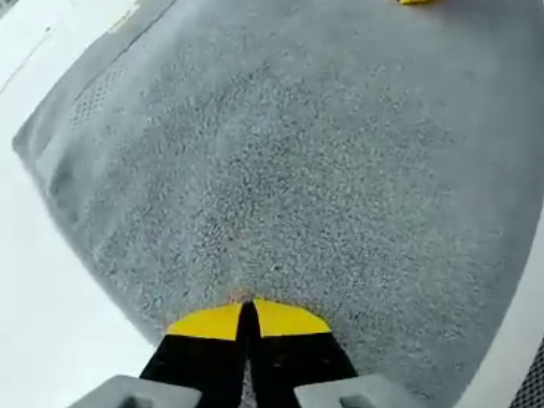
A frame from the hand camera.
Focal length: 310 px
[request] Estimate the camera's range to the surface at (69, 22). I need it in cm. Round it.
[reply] 30 centimetres
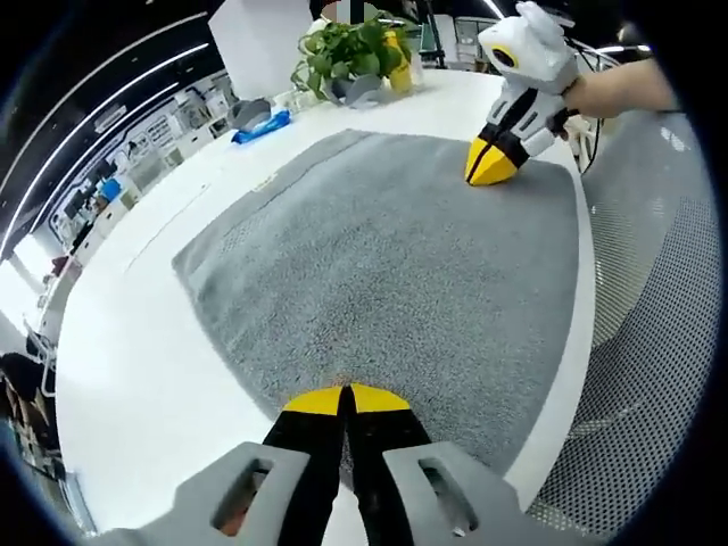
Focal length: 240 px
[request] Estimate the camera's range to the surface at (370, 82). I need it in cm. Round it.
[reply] 44 centimetres
